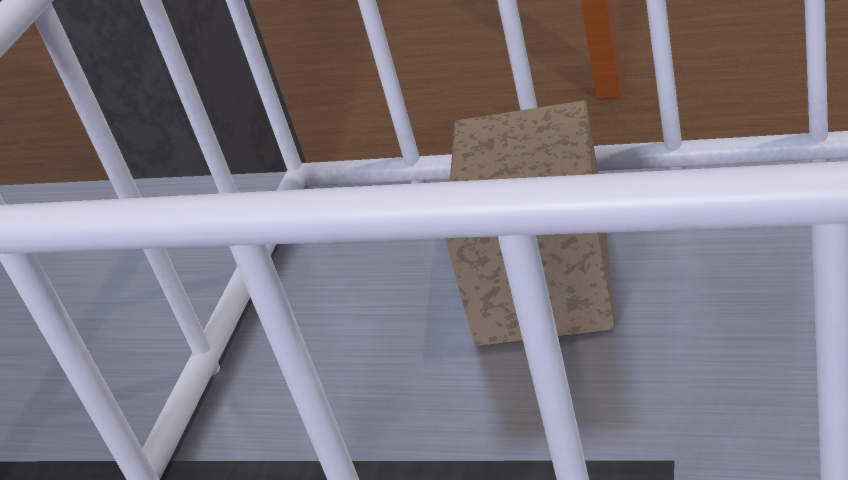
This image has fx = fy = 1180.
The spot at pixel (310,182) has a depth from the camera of 45.8 cm.
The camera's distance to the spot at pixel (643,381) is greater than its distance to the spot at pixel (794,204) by 17.4 cm.
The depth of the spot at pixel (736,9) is 218.8 cm.
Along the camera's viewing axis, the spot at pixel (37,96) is 257.9 cm out.
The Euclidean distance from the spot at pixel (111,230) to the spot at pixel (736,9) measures 212.4 cm.
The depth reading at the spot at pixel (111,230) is 20.7 cm.
